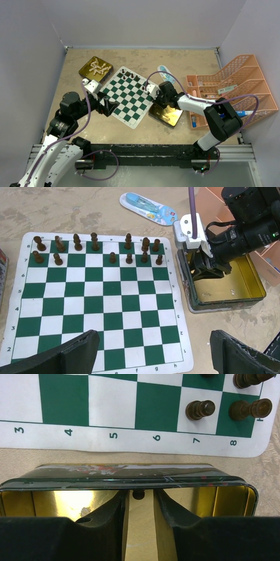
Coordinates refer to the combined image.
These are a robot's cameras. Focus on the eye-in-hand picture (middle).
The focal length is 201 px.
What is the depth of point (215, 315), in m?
0.456
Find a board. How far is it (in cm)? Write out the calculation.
Pixel: (92, 303)
Edge pixels: (9, 306), (183, 311)
Size in the image = sqrt((183 - 9)**2 + (311 - 306)**2) = 174 px
True size ~ 33.5 cm
Distance = focal length * true size / size in the image = 201 * 33.5 / 174 = 38.7 cm
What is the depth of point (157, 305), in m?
0.432
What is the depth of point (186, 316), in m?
0.437
